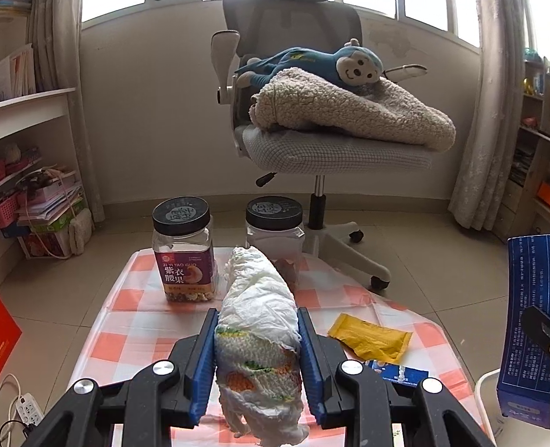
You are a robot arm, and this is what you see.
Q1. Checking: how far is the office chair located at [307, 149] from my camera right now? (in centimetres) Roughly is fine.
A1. Approx. 49 cm.

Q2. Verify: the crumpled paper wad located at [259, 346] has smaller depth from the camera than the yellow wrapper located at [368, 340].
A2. Yes.

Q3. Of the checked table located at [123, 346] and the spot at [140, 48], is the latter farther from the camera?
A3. Yes.

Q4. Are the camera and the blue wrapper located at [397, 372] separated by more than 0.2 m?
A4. Yes.

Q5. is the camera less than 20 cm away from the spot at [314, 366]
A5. Yes.

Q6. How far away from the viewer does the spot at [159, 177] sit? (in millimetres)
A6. Approx. 1231 mm.

